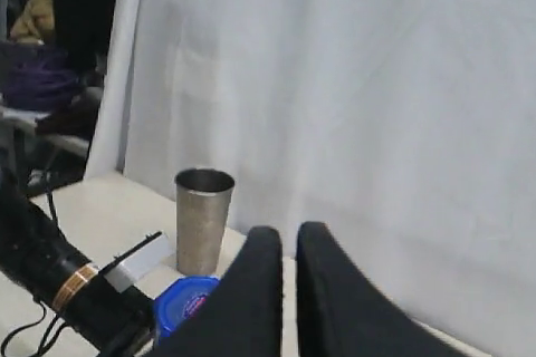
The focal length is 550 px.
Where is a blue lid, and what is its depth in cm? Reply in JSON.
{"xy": [184, 297], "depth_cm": 49.8}
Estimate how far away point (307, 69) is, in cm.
84.0
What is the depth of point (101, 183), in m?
1.09
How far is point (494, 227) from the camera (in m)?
0.73
